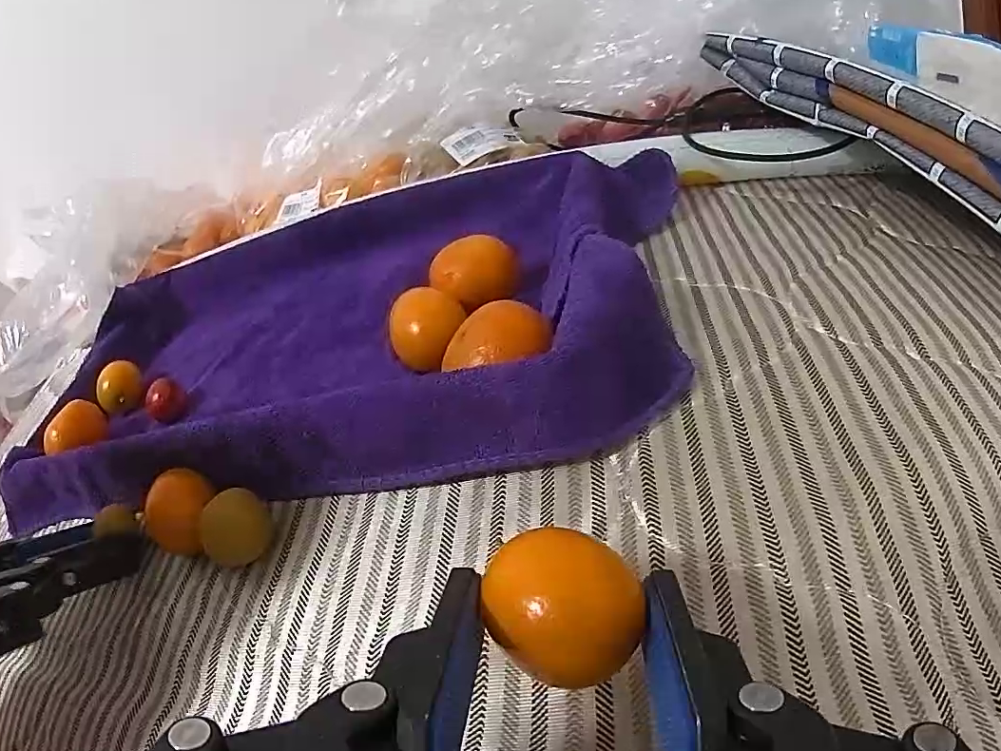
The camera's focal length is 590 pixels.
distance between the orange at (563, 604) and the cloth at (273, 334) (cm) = 27
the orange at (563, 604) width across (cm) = 3
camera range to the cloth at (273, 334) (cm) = 30
